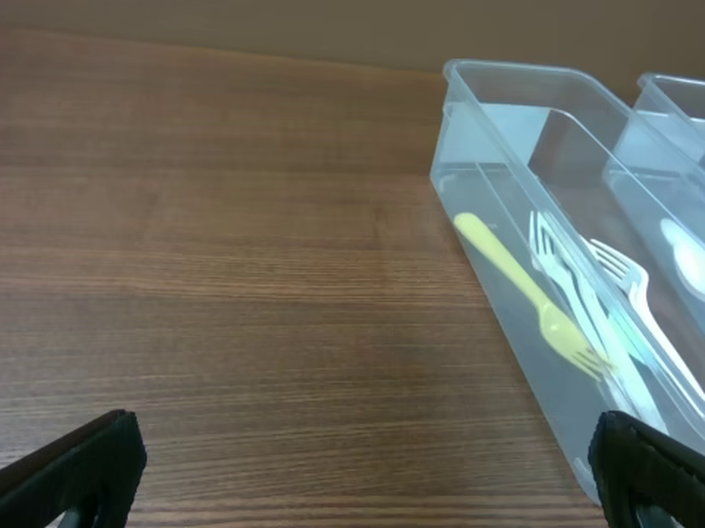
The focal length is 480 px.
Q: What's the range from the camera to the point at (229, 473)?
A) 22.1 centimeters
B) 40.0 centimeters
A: A)
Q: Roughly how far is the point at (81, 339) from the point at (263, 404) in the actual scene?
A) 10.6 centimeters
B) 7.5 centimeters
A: A)
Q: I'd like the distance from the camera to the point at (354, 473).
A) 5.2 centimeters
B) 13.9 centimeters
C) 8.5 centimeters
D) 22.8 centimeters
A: D)
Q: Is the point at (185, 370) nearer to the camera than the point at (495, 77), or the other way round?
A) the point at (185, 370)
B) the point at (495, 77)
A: A)
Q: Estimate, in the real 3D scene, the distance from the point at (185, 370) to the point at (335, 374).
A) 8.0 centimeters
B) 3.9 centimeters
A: A)
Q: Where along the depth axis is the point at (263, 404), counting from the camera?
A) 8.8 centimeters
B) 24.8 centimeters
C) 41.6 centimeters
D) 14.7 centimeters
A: B)
